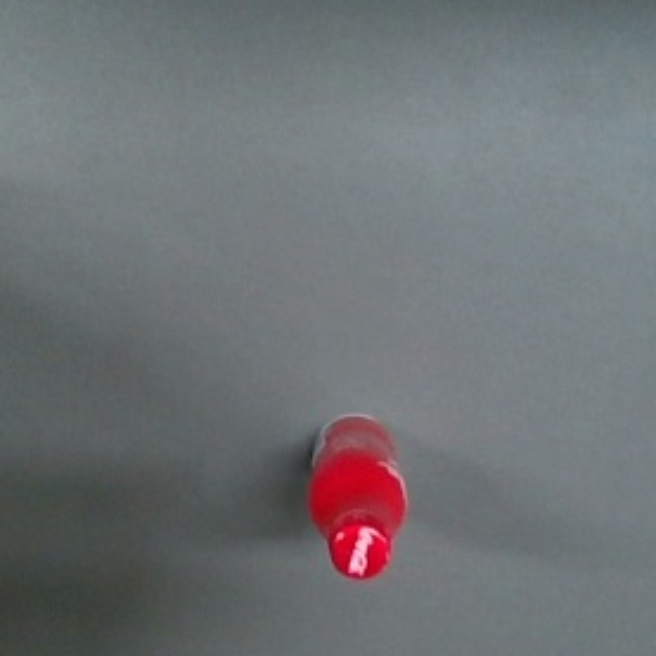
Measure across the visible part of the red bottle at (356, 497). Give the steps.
True size ~ 5.1 cm
Edge pixels: (307, 510), (404, 485)
Apparent size = sqrt((404 - 307)**2 + (510 - 485)**2) = 100 px
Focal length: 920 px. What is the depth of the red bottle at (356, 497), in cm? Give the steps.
Distance from the camera = focal length * true size / apparent size = 920 * 5.1 / 100 = 46.9 cm
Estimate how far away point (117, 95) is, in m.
0.550
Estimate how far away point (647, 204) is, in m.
0.547
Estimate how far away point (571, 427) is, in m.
0.581
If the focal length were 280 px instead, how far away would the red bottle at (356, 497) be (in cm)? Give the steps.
Distance from the camera = focal length * true size / apparent size = 280 * 5.1 / 100 = 14.3 cm
